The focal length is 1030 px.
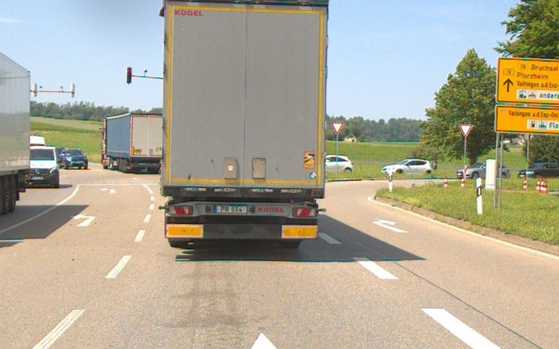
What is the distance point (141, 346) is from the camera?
8644 mm

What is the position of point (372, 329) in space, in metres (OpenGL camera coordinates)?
(0.88, -1.39, -9.70)

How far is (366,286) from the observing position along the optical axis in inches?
512

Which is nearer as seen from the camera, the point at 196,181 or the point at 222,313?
the point at 222,313

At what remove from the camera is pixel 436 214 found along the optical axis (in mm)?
29260

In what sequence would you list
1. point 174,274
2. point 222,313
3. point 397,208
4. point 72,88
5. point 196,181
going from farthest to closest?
point 72,88, point 397,208, point 196,181, point 174,274, point 222,313

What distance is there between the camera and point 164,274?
555 inches

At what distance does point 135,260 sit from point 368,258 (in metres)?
3.76

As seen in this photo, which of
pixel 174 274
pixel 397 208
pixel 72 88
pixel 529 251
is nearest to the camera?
pixel 174 274

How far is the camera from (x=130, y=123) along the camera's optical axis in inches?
2774

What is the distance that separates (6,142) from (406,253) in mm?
12862

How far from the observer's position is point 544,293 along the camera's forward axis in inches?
493

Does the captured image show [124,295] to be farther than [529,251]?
No

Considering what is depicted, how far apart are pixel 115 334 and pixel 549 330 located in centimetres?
411

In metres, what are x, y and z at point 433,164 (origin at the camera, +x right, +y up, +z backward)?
(11.39, 0.69, -75.56)

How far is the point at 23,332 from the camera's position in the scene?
923 cm

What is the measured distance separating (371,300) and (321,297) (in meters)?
0.59

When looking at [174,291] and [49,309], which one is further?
[174,291]

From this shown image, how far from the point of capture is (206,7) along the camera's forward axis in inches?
611

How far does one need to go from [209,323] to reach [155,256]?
6.60 m

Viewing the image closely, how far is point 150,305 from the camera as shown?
36.0 ft

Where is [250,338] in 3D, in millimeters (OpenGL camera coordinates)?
(-260, -1385, -9153)

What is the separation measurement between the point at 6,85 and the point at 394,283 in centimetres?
1619
